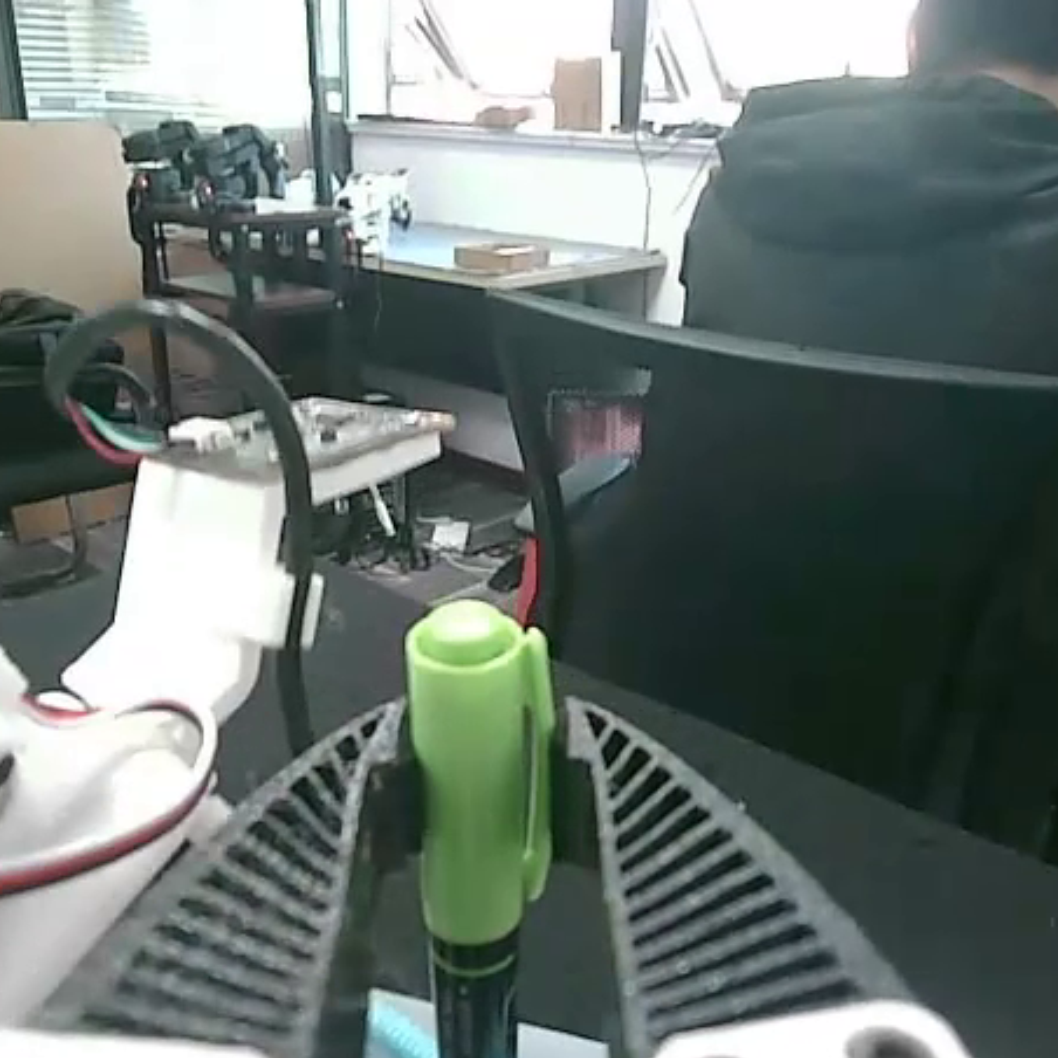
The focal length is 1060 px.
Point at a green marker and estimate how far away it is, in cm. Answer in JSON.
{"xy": [478, 672], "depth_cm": 11.7}
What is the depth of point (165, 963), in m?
0.086
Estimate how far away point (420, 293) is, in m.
2.320
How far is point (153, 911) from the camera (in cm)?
9.1
